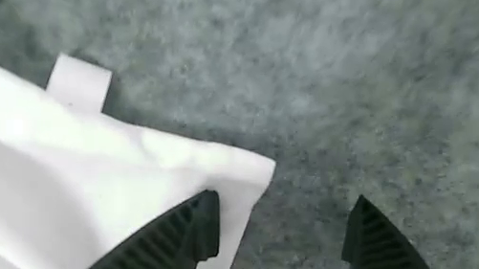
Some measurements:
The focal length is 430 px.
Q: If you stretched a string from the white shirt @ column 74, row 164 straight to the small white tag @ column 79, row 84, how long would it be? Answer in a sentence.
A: distance from the white shirt @ column 74, row 164 to the small white tag @ column 79, row 84 is roughly 2.1 centimetres
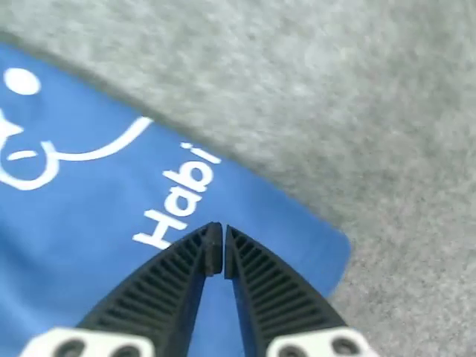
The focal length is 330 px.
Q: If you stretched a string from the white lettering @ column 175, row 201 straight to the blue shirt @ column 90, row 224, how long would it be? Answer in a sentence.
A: distance from the white lettering @ column 175, row 201 to the blue shirt @ column 90, row 224 is roughly 4.2 centimetres
